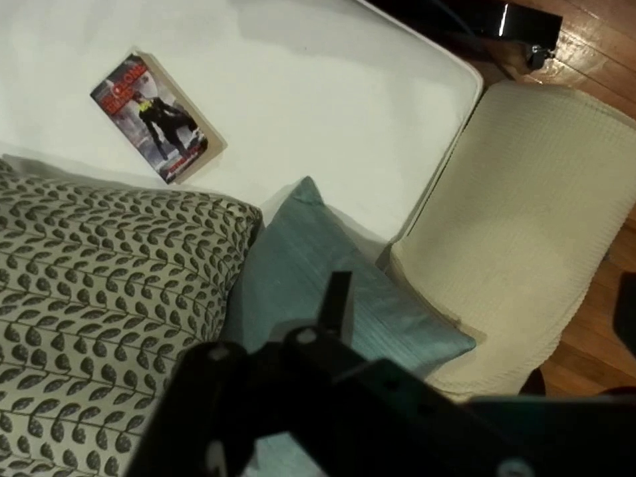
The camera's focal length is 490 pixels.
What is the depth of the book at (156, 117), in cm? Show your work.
Actual span ≈ 11.1 cm
Opposite edges: (129, 140), (183, 95)
Span in the image = sqrt((183 - 129)^2 + (140 - 95)^2) = 70 px
Distance = focal length * actual span / span in the image = 490 * 11.1 / 70 = 77.7 cm
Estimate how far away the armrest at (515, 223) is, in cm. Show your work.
Actual span ≈ 34.7 cm
Opposite edges: (457, 325), (590, 96)
Span in the image = sqrt((590 - 457)^2 + (325 - 96)^2) = 265 px
Distance = focal length * actual span / span in the image = 490 * 34.7 / 265 = 64.2 cm
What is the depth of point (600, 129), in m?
0.622
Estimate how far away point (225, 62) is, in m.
0.744
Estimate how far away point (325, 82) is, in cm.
75.3
